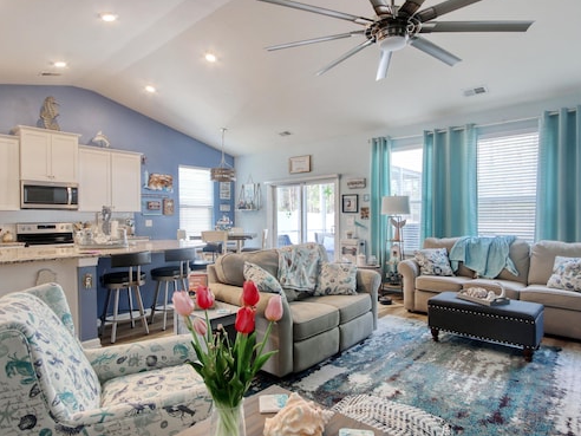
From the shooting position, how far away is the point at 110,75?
5.56 m

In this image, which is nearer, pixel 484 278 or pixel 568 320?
pixel 568 320

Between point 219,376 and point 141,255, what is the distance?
9.67 feet

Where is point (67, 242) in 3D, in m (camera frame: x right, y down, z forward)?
(-3.54, 0.39, 5.84)

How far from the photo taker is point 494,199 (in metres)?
4.97

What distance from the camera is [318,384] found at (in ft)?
8.76

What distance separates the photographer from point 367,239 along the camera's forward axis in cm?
613

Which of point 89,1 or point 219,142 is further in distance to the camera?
point 219,142

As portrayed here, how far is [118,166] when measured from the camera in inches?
249

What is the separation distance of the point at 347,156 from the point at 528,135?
275 cm

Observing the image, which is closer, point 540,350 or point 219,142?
point 540,350

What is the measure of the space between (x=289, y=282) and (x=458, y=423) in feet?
5.74

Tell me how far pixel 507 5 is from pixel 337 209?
155 inches

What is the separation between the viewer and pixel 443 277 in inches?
179

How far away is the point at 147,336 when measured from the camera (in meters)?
3.82

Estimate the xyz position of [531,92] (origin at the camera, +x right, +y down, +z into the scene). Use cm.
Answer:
(302, -156, 441)

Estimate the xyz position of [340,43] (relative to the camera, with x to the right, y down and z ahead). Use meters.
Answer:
(0.58, -1.99, 4.06)

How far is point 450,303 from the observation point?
3372mm

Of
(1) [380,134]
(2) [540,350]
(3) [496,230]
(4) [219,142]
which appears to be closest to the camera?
(2) [540,350]

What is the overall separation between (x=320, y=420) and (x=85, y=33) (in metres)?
4.55

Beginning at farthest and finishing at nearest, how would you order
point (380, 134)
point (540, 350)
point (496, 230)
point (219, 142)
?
point (219, 142) > point (380, 134) > point (496, 230) > point (540, 350)

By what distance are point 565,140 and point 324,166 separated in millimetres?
3672

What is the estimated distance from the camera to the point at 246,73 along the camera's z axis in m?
4.97
